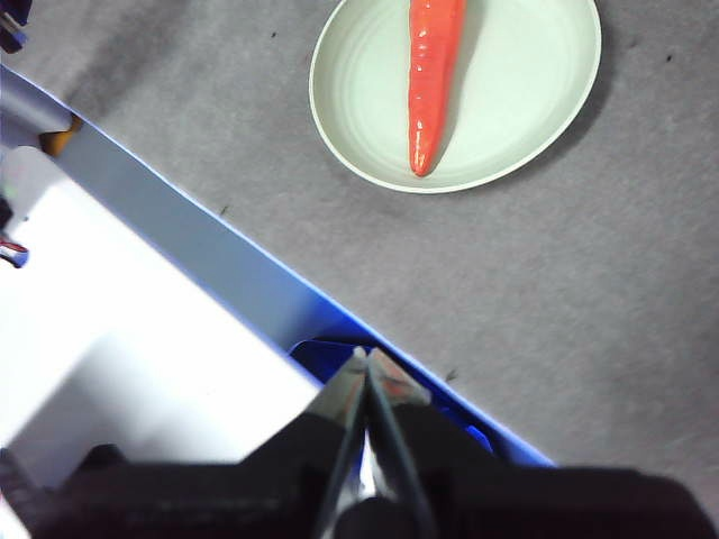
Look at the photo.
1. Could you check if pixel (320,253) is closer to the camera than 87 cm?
Yes
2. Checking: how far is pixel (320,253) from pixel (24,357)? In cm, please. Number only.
27.1
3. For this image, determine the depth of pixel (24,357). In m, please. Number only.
0.423
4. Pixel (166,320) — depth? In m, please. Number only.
0.391
